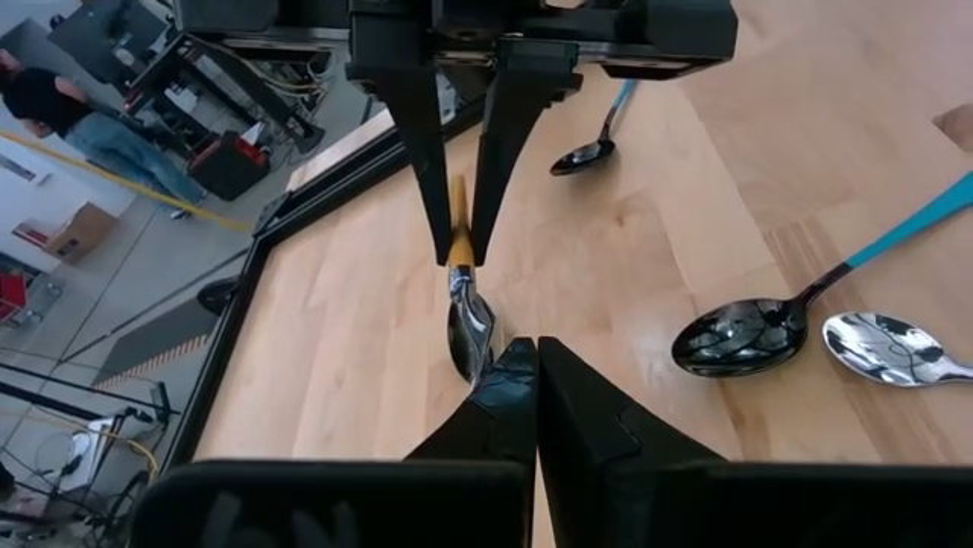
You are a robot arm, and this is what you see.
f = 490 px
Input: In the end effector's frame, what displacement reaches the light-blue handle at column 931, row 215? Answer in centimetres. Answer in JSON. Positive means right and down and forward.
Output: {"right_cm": 19.0, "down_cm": -0.6, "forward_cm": 12.2}
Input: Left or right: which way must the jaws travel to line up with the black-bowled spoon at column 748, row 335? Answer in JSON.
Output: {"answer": "right"}
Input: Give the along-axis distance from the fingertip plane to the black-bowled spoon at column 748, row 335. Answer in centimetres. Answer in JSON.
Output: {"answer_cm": 10.5}
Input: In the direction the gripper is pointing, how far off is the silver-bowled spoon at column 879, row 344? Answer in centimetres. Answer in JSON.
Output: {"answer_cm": 8.1}
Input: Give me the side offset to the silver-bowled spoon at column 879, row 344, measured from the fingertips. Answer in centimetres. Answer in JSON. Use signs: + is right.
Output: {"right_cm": 14.8}
